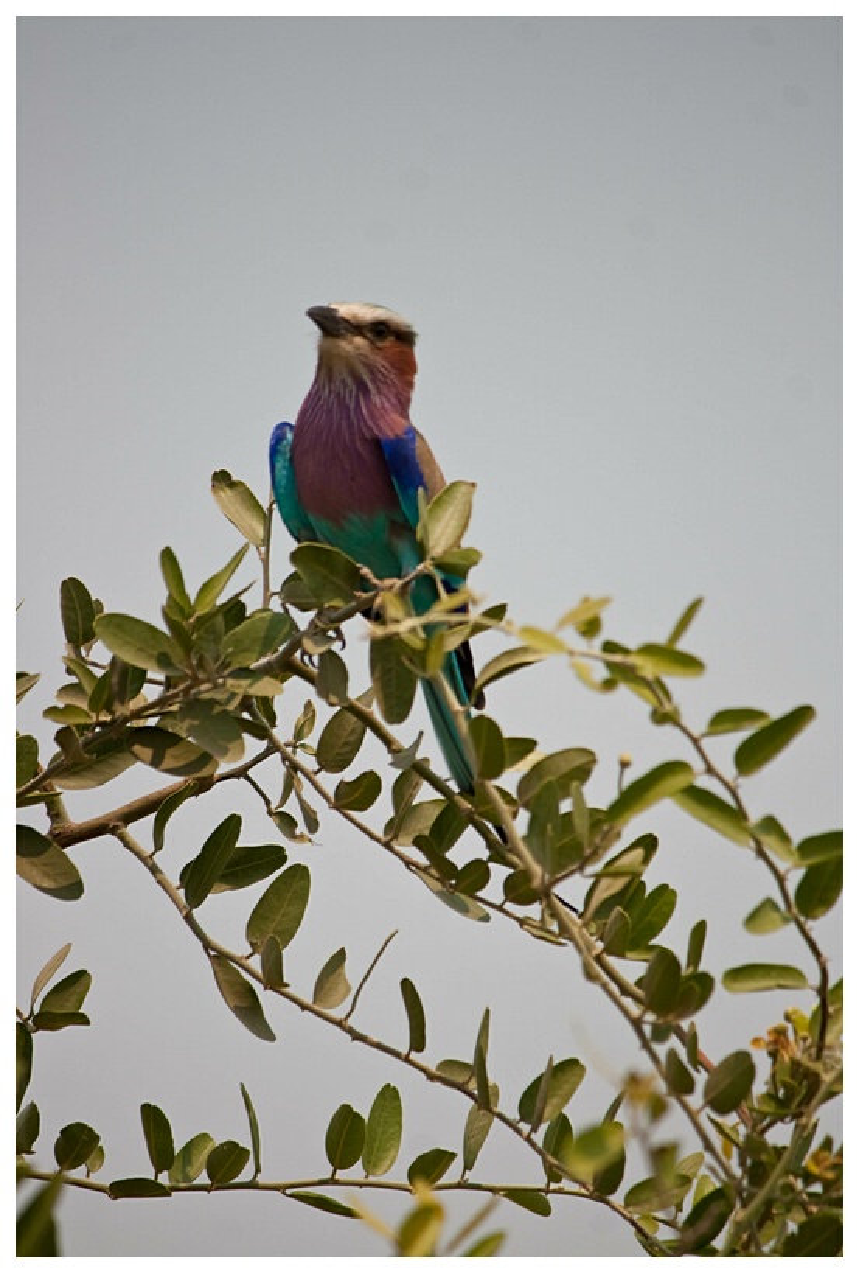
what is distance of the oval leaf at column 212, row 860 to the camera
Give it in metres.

0.907 metres

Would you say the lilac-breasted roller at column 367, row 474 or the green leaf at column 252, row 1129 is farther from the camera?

the lilac-breasted roller

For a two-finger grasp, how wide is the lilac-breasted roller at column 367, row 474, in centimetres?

9.6 centimetres

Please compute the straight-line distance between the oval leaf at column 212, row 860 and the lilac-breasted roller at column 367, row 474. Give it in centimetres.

33.5 centimetres

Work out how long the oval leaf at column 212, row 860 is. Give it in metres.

0.048 metres

